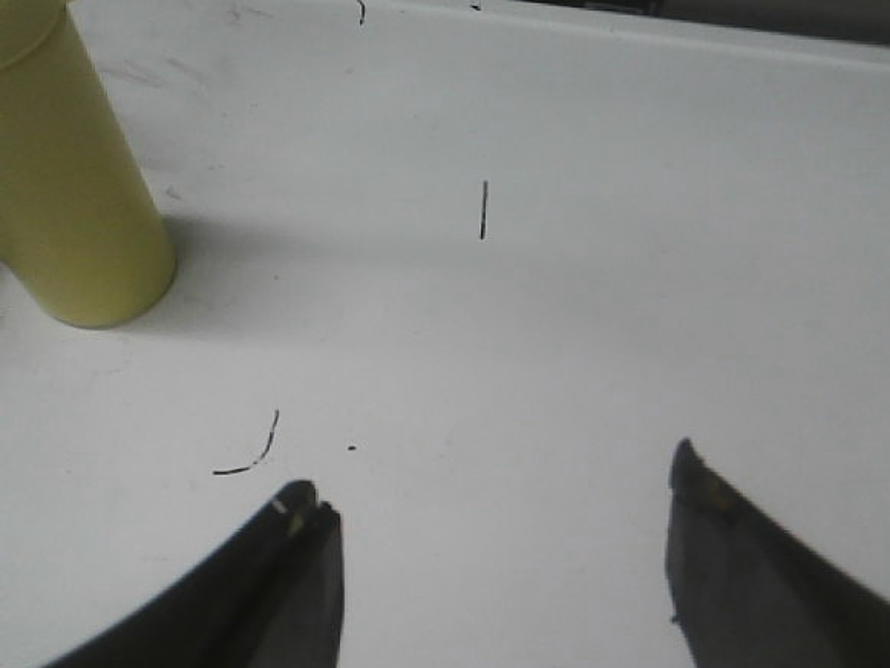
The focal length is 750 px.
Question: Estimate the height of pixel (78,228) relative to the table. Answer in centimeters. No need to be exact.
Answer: 7

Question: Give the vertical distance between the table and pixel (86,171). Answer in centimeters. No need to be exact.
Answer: 9

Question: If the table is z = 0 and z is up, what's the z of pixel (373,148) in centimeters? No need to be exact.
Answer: 0

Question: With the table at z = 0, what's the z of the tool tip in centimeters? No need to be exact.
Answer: 20

